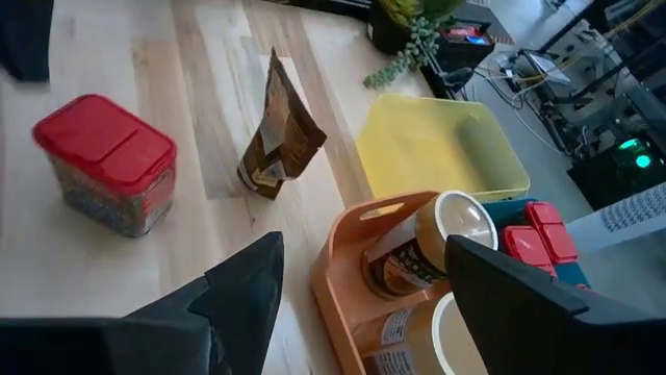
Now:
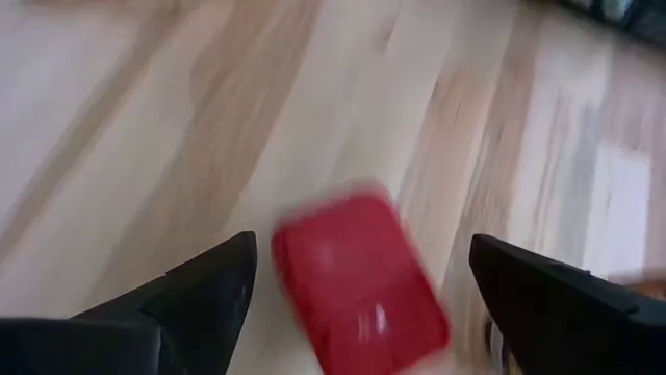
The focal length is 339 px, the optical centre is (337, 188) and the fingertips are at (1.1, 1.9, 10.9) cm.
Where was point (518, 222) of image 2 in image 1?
[232, 116]
